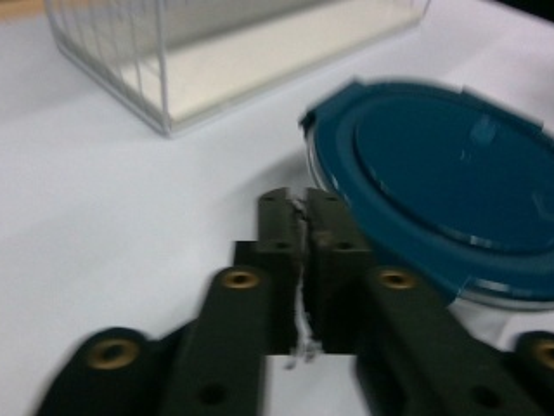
Input: what depth is the surface at x=134, y=260 at
Output: 0.195 m.
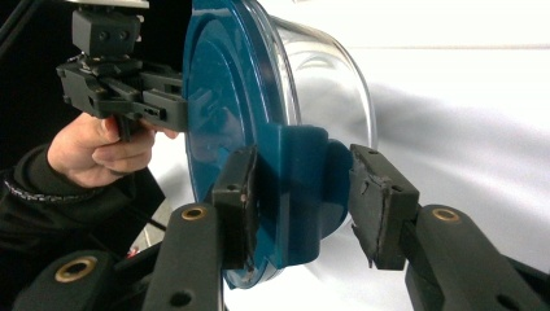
Input: what depth is the surface at x=334, y=25 at
Output: 0.322 m.
